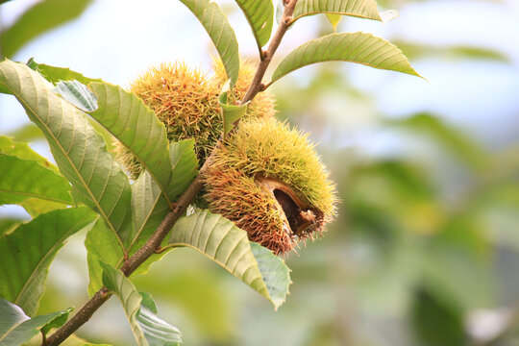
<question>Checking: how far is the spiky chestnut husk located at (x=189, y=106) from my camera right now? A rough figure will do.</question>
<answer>44 cm.</answer>
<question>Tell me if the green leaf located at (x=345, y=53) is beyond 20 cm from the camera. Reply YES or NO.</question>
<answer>YES.</answer>
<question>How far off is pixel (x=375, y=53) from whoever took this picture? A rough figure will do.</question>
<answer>42 cm.</answer>
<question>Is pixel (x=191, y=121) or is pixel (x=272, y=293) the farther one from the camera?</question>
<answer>Pixel (x=191, y=121).</answer>
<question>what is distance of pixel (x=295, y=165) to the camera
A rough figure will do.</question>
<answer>44 cm.</answer>
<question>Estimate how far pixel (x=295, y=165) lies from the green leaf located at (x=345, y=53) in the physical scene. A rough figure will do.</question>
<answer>6 cm.</answer>
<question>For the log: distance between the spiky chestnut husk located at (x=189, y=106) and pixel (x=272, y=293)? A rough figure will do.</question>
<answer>12 cm.</answer>
